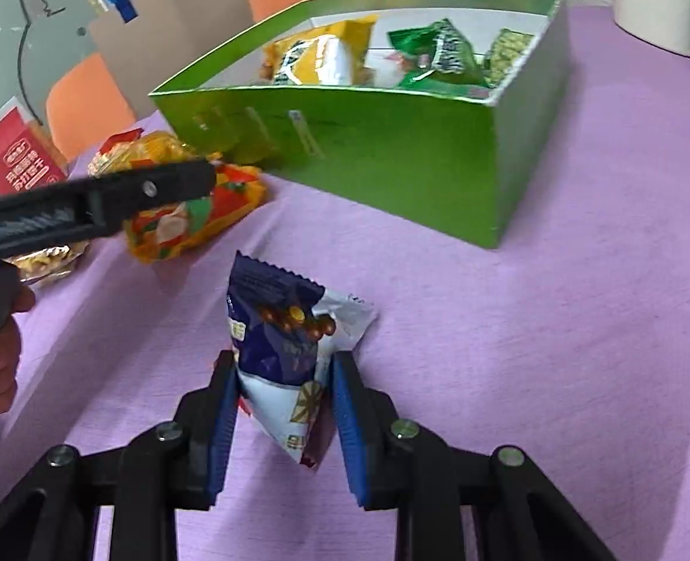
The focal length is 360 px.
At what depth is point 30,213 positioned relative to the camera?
77mm

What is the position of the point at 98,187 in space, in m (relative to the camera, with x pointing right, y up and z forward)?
(-0.077, 0.030, 0.093)

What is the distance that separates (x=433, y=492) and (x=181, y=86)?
32.8 centimetres

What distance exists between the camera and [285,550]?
9.5cm

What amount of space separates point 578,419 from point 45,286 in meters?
0.37

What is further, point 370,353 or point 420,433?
point 370,353

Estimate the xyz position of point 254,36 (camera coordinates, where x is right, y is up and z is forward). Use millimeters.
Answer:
(-79, 239, 289)

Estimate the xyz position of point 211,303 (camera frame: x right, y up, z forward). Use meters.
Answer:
(-0.066, -0.012, 0.172)

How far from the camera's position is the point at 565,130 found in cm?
17.6

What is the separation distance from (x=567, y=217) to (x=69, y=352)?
0.29 meters

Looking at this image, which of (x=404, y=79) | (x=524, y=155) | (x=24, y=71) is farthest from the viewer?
(x=24, y=71)

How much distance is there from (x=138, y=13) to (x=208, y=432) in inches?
34.46

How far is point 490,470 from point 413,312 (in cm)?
7.5

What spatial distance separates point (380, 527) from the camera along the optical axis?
0.311 ft

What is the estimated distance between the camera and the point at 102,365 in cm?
16.5

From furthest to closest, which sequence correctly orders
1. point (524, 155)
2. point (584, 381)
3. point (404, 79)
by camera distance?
1. point (404, 79)
2. point (524, 155)
3. point (584, 381)

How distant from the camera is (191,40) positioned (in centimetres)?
61.5

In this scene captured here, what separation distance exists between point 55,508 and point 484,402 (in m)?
0.12

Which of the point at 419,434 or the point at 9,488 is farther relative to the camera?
the point at 9,488

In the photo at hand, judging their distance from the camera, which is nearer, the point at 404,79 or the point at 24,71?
the point at 404,79

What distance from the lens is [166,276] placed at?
194 mm

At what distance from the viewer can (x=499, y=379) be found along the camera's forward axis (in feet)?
0.38

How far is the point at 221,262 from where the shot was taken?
18.8cm
